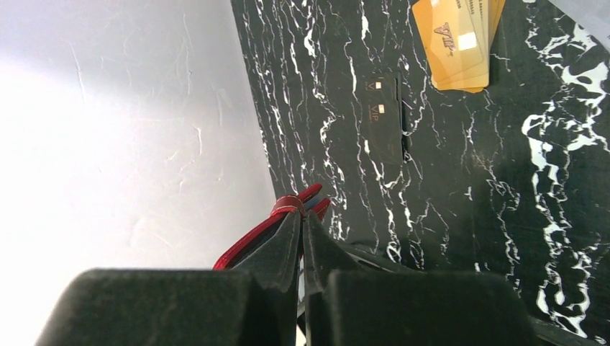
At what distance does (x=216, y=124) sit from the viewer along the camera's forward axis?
70.2 centimetres

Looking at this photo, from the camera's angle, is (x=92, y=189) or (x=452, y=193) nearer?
(x=452, y=193)

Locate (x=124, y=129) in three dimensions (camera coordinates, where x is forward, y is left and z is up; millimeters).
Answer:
(603, 353, 91)

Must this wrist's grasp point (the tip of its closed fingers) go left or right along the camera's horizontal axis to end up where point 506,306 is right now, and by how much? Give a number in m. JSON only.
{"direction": "right", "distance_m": 0.022}

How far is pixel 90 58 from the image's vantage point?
0.562 meters

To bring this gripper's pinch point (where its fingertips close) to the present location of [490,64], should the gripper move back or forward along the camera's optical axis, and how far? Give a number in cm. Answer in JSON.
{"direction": "forward", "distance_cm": 14.5}

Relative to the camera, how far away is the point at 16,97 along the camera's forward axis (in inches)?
20.10

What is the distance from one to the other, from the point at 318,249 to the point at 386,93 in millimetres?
343

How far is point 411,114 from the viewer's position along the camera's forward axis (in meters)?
0.384

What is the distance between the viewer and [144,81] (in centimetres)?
61.5

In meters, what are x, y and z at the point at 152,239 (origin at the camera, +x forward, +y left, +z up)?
(0.649, 0.319, -0.133)

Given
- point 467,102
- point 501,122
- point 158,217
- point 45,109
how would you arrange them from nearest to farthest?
1. point 501,122
2. point 467,102
3. point 45,109
4. point 158,217

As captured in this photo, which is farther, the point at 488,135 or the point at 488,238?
the point at 488,238

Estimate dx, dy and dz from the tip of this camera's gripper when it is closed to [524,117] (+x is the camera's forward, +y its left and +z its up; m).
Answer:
(0.134, -0.203, 0.072)

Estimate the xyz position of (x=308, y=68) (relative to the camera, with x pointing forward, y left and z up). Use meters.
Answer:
(0.525, -0.006, 0.182)

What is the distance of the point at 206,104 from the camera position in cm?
68.7

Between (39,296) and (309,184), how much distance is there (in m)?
0.530

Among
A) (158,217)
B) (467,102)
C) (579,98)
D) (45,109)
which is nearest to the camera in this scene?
(579,98)

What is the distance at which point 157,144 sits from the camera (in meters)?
0.639

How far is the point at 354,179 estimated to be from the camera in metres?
0.511

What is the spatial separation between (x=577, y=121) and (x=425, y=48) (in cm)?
15.4

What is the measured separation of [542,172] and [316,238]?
281mm

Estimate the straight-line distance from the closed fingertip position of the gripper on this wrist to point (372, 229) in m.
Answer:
0.385

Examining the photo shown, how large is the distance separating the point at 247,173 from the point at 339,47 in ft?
1.312

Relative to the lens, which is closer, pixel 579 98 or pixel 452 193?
pixel 579 98

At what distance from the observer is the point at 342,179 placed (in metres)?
0.538

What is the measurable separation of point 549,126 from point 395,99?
16.5cm
